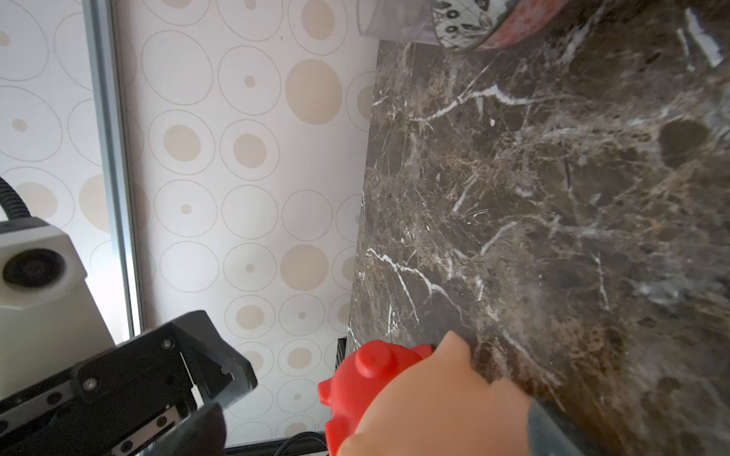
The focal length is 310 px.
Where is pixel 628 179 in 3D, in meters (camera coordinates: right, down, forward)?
(0.118, -0.020, 0.135)

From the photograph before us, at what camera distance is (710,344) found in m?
0.104

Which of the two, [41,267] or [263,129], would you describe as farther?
[263,129]

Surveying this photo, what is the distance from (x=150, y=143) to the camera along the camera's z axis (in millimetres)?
558

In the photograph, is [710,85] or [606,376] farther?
[606,376]

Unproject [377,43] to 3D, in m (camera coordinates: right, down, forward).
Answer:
(0.025, -0.322, 0.593)

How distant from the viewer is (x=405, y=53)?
16.12 inches

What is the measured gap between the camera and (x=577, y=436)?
0.073m

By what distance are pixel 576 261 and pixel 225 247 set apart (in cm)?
62.0

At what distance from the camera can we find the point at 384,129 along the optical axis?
1.558ft

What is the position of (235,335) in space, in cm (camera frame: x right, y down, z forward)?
(-29.0, 22.6, 69.7)

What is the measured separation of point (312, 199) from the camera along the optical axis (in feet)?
2.133

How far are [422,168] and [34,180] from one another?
0.639m

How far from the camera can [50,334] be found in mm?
177

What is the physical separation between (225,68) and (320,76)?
161mm

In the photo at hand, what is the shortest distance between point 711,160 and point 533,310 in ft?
0.341

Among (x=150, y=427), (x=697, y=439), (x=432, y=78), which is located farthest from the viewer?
(x=432, y=78)

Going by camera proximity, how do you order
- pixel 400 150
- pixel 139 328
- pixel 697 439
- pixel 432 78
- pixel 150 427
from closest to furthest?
pixel 697 439 < pixel 150 427 < pixel 432 78 < pixel 400 150 < pixel 139 328

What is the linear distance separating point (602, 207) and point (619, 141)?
0.093 ft

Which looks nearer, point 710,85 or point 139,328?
point 710,85

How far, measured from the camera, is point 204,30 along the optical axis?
0.531 meters

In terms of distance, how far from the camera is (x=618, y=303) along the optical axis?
0.443 ft

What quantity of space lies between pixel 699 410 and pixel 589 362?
0.042 m
